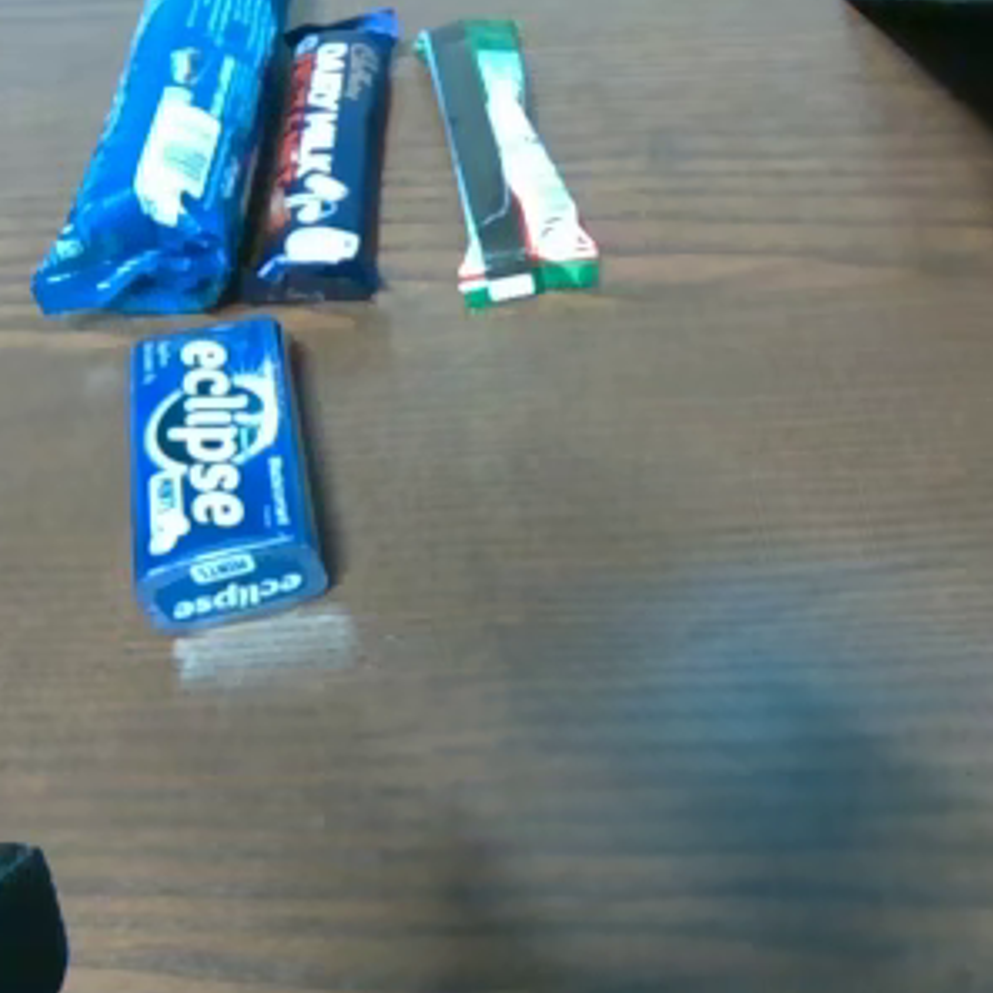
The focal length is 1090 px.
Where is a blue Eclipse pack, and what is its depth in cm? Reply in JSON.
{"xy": [229, 553], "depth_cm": 23.4}
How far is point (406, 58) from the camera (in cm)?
38.8
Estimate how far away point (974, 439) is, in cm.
27.0
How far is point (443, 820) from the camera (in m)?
0.218
